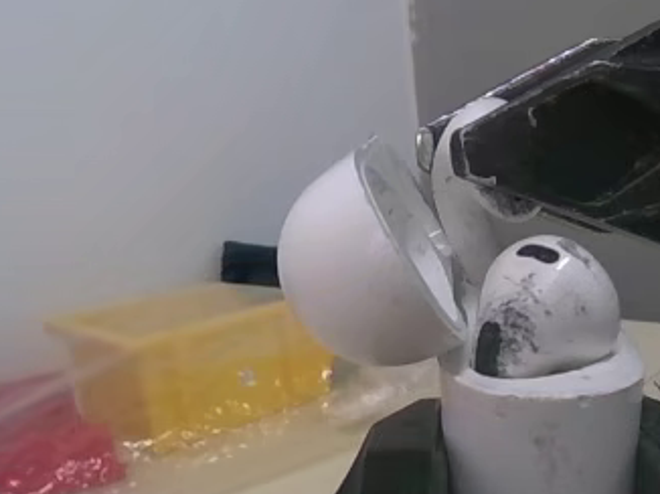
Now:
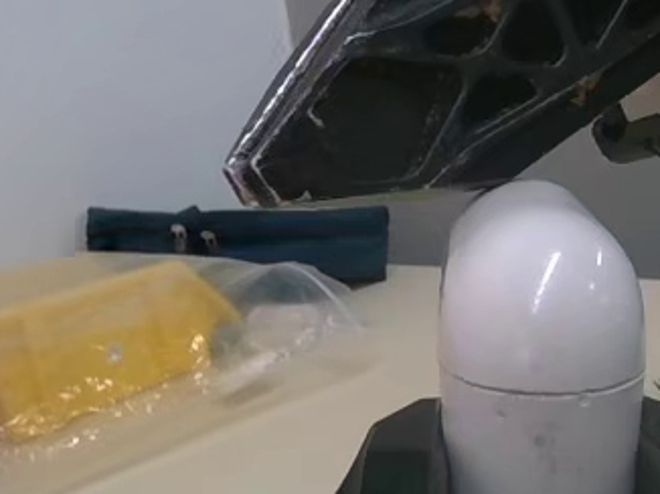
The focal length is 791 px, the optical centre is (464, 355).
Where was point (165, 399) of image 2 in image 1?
[292, 424]
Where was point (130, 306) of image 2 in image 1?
[266, 336]
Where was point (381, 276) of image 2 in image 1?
hidden
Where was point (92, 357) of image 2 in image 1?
[232, 381]
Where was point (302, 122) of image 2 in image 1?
moved
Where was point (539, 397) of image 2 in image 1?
moved
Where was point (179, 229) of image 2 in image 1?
hidden
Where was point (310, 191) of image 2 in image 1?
moved
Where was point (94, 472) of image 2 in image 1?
[230, 487]
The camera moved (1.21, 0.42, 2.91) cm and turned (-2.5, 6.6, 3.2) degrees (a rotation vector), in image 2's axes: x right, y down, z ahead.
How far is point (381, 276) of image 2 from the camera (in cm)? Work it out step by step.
In image 1: hidden, so can't triangulate
Depth ~ 73.2 cm
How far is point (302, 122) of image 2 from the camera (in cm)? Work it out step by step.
In image 1: it moved, so can't triangulate
Depth ~ 8.6 cm
